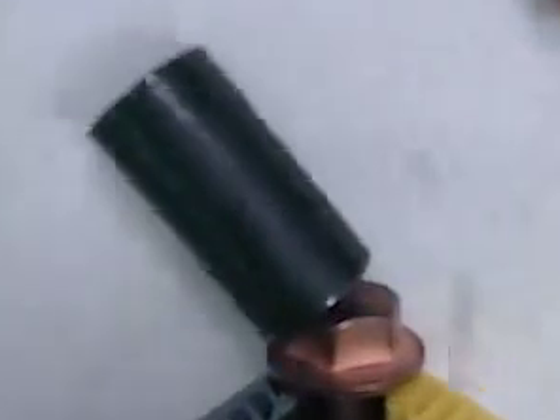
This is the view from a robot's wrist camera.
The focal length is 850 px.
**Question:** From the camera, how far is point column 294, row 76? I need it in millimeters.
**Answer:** It's 120 millimeters away.

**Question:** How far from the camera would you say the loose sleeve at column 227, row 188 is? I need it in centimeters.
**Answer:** 11.3 centimeters or so.

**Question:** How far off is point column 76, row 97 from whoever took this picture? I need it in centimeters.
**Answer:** Around 12.5 centimeters.

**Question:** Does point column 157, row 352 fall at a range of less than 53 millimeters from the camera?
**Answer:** No

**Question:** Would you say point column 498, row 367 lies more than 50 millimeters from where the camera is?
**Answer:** Yes

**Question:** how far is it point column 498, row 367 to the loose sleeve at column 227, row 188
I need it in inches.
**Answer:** Estimated: 1.9 inches.

